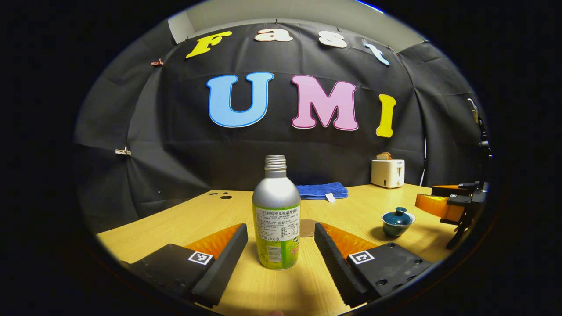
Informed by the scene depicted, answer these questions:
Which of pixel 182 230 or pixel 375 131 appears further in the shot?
pixel 375 131

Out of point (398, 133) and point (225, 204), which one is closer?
point (225, 204)

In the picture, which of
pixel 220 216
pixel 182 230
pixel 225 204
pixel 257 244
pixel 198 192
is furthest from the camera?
pixel 198 192

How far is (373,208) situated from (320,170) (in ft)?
1.092

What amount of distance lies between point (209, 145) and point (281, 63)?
58.3cm

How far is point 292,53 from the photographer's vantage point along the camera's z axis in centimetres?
54.8

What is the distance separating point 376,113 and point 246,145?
72.2 cm

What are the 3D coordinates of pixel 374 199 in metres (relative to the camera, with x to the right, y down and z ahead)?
(0.367, 0.177, 0.443)

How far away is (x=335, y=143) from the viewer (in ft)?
2.076

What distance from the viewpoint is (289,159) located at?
631 mm

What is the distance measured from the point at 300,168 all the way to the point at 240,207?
33.3 centimetres

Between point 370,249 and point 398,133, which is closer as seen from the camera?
point 370,249

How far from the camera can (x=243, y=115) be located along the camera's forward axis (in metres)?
0.569

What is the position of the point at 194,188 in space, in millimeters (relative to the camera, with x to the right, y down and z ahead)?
(-445, 170, 607)

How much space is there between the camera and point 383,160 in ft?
1.932

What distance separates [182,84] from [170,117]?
225 mm

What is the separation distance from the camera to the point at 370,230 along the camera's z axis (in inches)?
9.32

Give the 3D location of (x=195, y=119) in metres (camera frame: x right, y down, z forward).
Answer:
(-0.406, -0.220, 0.552)

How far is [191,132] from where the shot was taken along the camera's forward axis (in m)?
0.560

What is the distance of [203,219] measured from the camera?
32.7 centimetres

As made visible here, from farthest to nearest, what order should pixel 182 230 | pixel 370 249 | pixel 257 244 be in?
pixel 182 230
pixel 257 244
pixel 370 249

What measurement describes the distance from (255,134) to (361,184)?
637mm

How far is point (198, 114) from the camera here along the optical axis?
1.804 ft
